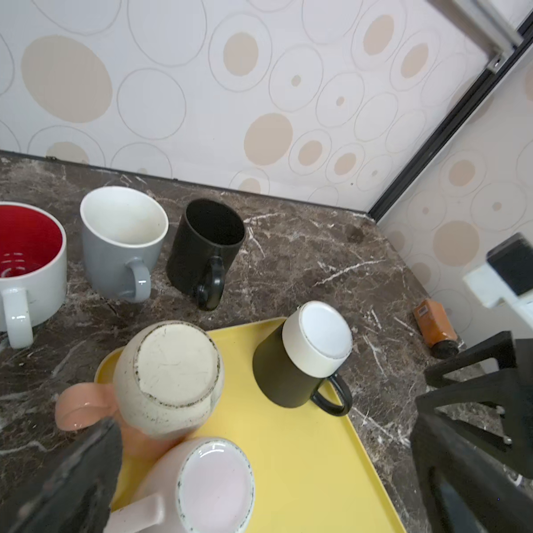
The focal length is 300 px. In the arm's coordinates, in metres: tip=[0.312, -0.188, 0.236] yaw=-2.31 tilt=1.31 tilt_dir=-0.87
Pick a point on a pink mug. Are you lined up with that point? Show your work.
Pink mug: at (213, 484)
Spot straight below the gripper: (167, 516)
Error right in the image ≈ 0.025 m
Error up in the image ≈ 0.016 m
Image right, in the arm's axes = (cos(yaw), sin(yaw)) = (cos(-2.31), sin(-2.31)) = (-0.674, -0.739)
Image up, in the arm's axes = (-sin(yaw), cos(yaw)) = (0.739, -0.674)
Move = error right × image right + error up × image up = 0.025 × (-0.674, -0.739) + 0.016 × (0.739, -0.674) = (-0.005, -0.029) m
New position = tip + move = (0.312, -0.188) + (-0.005, -0.029) = (0.307, -0.217) m
Length of the move = √((-0.005)² + (-0.029)²) = 0.029 m
Lined up (within 0.02 m)? 0.029 ≥ 0.02, so no
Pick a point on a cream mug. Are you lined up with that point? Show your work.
Cream mug: at (172, 369)
Spot straight below the gripper: (167, 516)
Error right in the image ≈ -0.014 m
Error up in the image ≈ 0.086 m
Image right, in the arm's axes = (cos(yaw), sin(yaw)) = (cos(-2.31), sin(-2.31)) = (-0.674, -0.739)
Image up, in the arm's axes = (-sin(yaw), cos(yaw)) = (0.739, -0.674)
Move = error right × image right + error up × image up = -0.014 × (-0.674, -0.739) + 0.086 × (0.739, -0.674) = (0.073, -0.048) m
New position = tip + move = (0.312, -0.188) + (0.073, -0.048) = (0.385, -0.236) m
Length of the move = √(0.073² + (-0.048)²) = 0.087 m
Lined up (within 0.02 m)? 0.087 ≥ 0.02, so no
